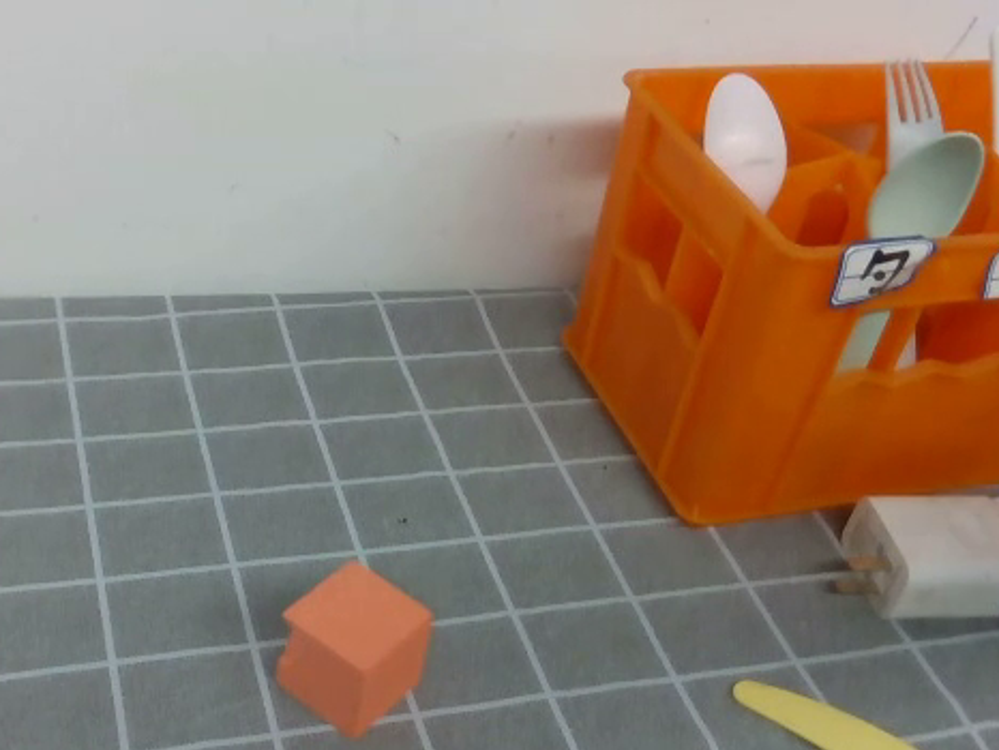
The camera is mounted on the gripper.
Wider than 8 centimeters? I mean the spoon @ (742, 133). Return a boolean. false
